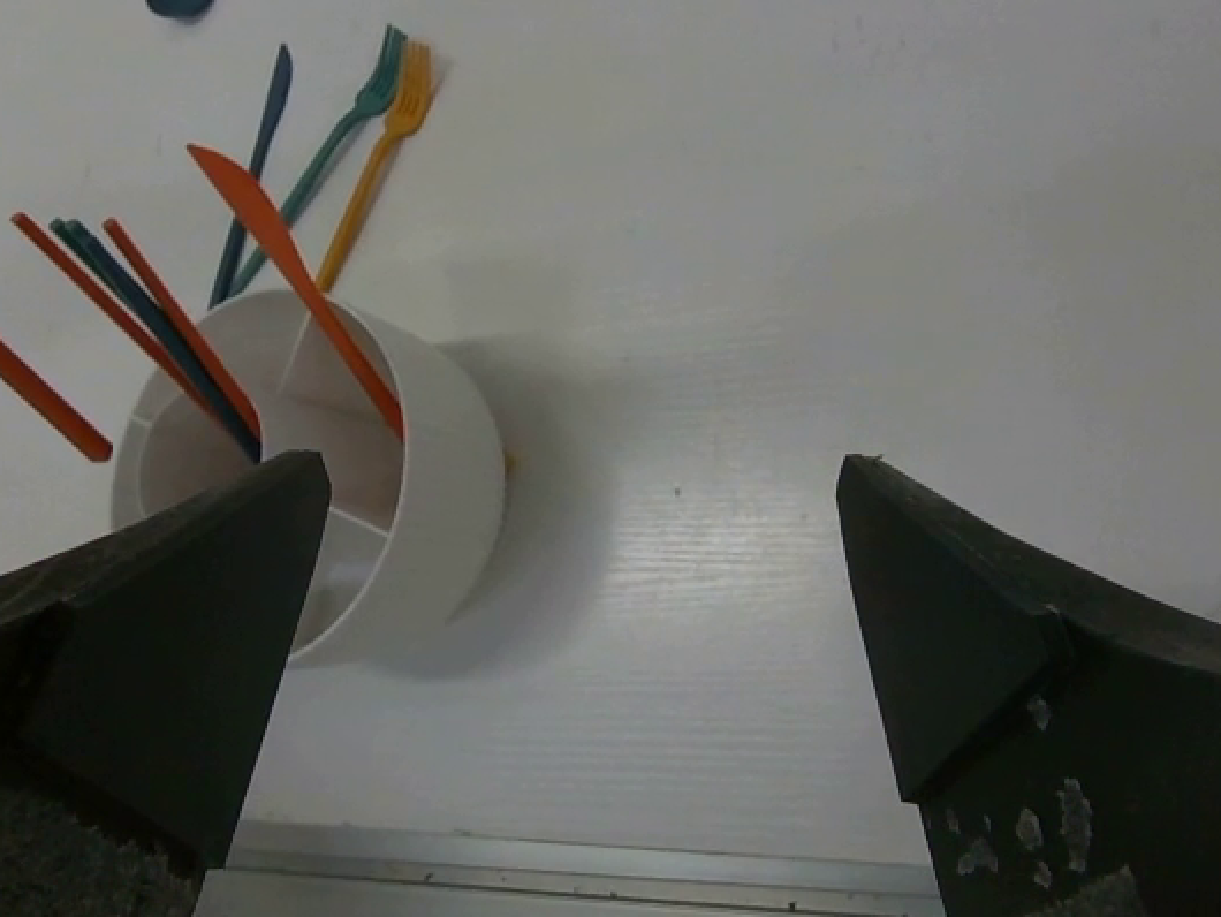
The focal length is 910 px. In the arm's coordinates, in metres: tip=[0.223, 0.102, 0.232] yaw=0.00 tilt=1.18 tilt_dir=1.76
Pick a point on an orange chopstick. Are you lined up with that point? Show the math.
Orange chopstick: pixel (134, 254)
Going straight down, the gripper lands at: (845, 554)
Error right in the picture ≈ -0.187 m
Error up in the picture ≈ 0.088 m
Picture right, in the arm's axes = (cos(yaw), sin(yaw)) = (cos(0.00), sin(0.00)) = (1.000, 0.000)
Picture up, in the arm's axes = (-sin(yaw), cos(yaw)) = (0.000, 1.000)
Move = error right · picture right + error up · picture up = -0.187 · (1.000, 0.000) + 0.088 · (0.000, 1.000) = (-0.187, 0.088) m
Target = tip + move = (0.223, 0.102) + (-0.187, 0.088) = (0.036, 0.190) m
Length of the move = √((-0.187)² + 0.088²) = 0.207 m
Lined up (within 0.02 m)? 0.207 ≥ 0.02, so no
